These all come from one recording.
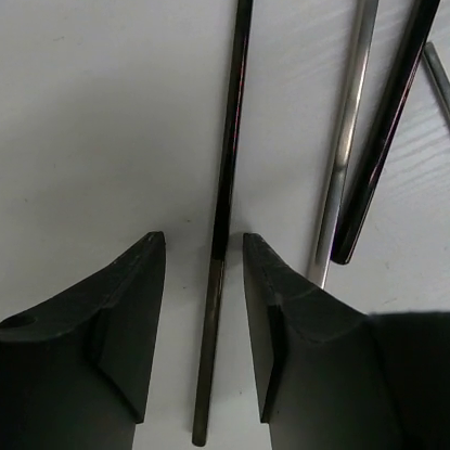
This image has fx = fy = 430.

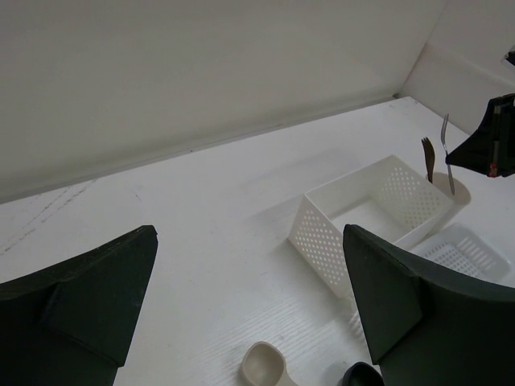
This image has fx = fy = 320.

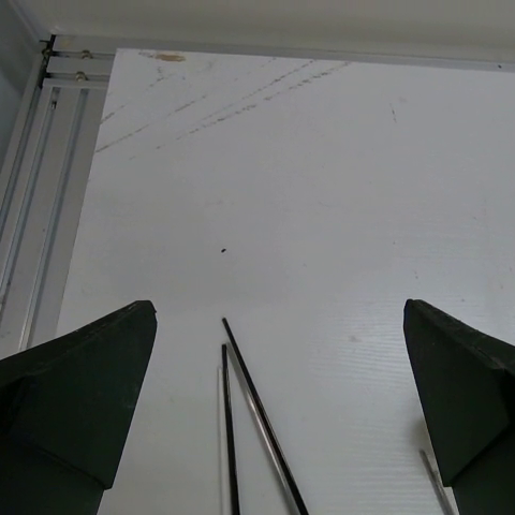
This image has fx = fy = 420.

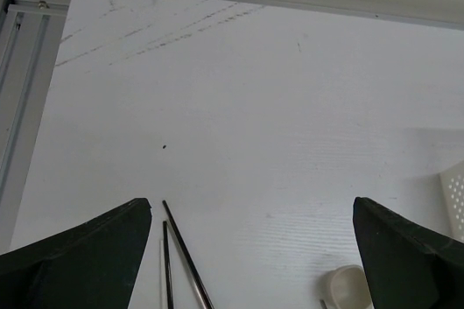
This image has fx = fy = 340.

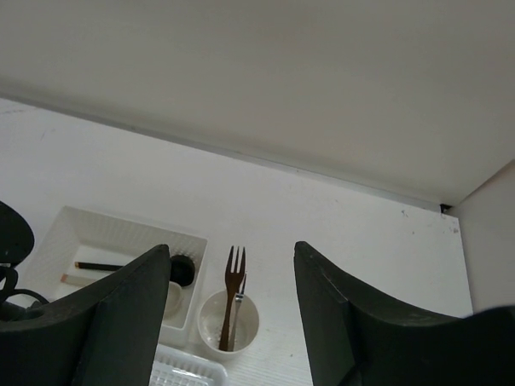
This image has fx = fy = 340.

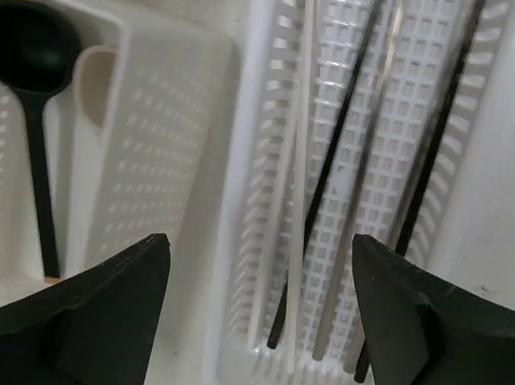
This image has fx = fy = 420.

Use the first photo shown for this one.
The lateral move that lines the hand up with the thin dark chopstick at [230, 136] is 1.0 centimetres right.
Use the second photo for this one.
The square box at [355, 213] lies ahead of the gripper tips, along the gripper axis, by 23.6 centimetres.
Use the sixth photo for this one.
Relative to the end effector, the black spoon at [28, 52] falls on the left.
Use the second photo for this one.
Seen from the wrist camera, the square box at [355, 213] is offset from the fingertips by 17.0 centimetres right.
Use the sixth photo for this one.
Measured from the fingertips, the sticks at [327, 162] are 8.6 centimetres away.
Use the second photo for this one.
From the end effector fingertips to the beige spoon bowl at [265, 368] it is 26.5 centimetres.
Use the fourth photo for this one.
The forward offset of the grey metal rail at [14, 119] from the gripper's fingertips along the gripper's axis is 19.8 centimetres.
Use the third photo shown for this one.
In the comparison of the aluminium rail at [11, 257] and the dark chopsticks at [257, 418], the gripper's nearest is the dark chopsticks.
